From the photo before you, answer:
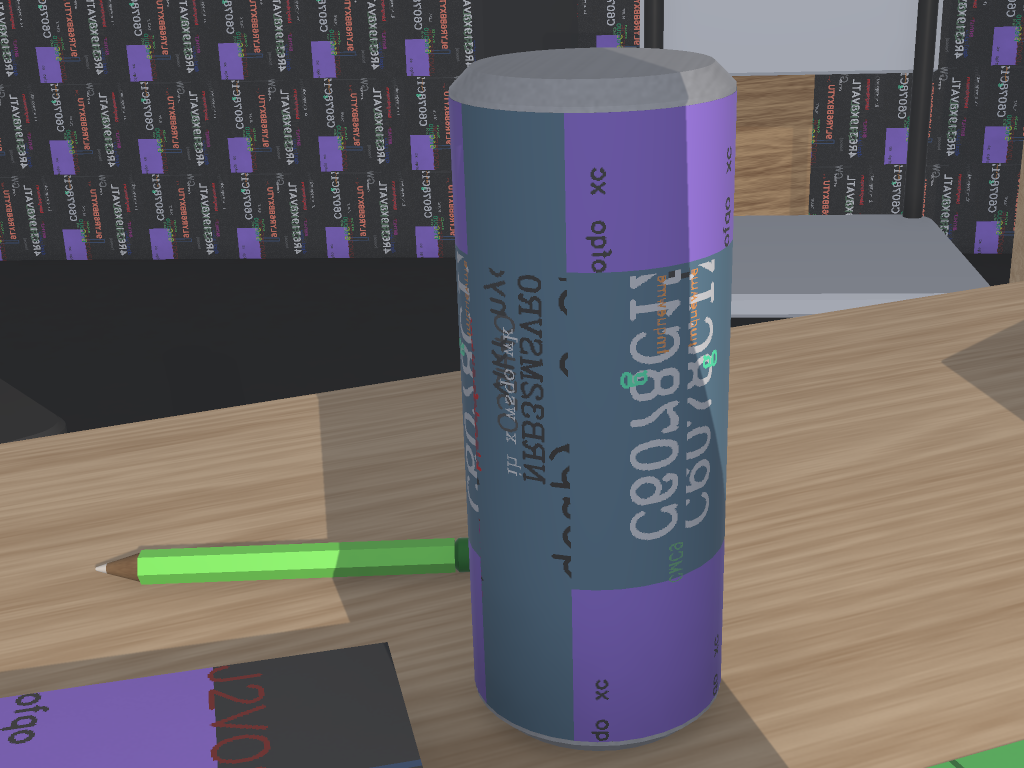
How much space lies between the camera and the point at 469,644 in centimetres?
31.6

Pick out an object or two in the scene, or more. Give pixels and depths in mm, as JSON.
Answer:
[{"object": "pencil", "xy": [293, 561], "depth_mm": 344}]

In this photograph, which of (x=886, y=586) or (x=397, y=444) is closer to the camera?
(x=886, y=586)

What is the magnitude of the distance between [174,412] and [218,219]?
3.803 feet

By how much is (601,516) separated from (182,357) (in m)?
2.771

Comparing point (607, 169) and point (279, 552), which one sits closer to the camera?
point (607, 169)

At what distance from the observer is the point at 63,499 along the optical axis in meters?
0.398

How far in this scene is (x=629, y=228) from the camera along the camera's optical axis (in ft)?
0.769

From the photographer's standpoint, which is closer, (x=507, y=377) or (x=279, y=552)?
(x=507, y=377)

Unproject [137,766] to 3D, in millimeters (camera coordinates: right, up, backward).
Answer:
(-68, -69, -246)

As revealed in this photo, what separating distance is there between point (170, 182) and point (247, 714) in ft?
11.587

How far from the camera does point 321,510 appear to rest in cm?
38.6

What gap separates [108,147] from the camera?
3613mm

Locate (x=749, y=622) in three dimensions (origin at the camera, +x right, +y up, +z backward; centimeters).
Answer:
(5.6, -5.6, -32.1)

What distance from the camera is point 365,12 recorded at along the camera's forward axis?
343.6cm

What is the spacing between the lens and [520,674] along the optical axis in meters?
0.271

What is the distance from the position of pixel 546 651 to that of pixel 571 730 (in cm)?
1.8

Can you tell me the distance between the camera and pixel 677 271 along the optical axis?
0.789ft
